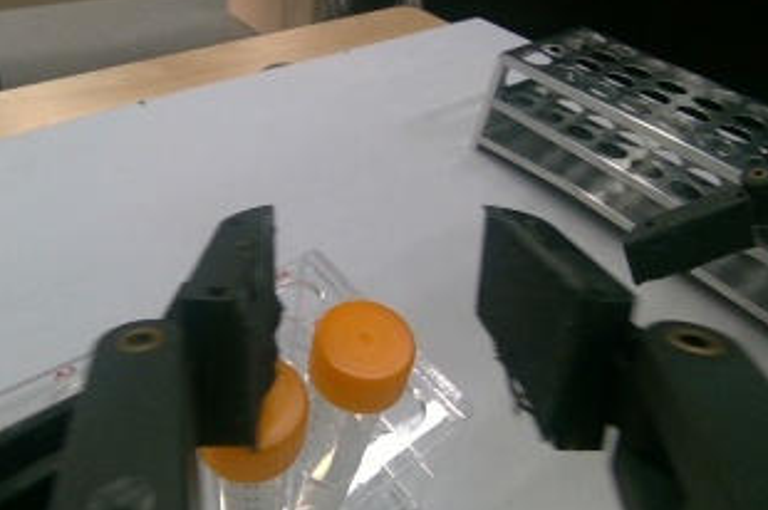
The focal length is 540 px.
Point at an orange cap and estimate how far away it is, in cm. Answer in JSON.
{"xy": [362, 350], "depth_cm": 10.4}
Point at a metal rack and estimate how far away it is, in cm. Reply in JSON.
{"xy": [662, 142], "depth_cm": 29.1}
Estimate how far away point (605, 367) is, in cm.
7.5
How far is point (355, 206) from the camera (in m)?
0.331
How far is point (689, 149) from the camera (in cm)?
28.1
